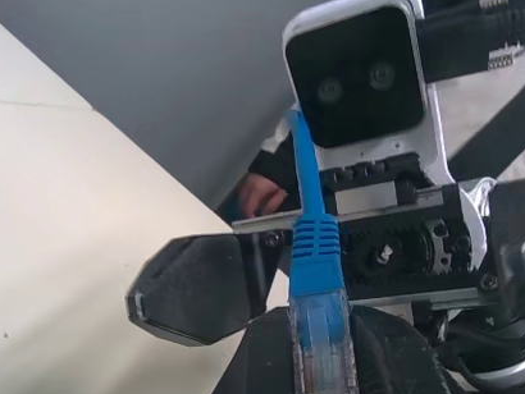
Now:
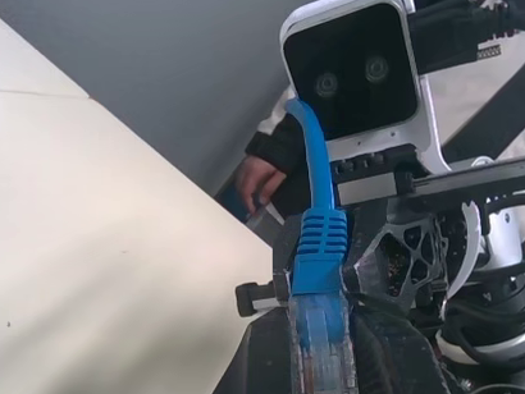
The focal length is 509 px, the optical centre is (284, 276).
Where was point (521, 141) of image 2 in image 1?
[521, 162]
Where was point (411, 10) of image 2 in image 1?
moved
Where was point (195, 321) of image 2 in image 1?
hidden
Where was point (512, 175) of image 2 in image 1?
moved
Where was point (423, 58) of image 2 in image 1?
moved
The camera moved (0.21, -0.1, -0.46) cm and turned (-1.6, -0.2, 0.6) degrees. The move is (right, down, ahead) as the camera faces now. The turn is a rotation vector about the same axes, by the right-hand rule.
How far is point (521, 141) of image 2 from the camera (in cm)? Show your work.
Match in image 1: (521, 162)
Lens distortion: small
Without the rotation = (521, 162) rotated by (1.6, 0.2, -0.6) degrees = (523, 144)
Shift in y = 144 - 141 = 3 px, too small to triangulate
Depth by eye ≈ 81.6 cm
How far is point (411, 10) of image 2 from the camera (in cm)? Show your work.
Match in image 1: it moved, so can't triangulate
Depth by eye ≈ 15.9 cm
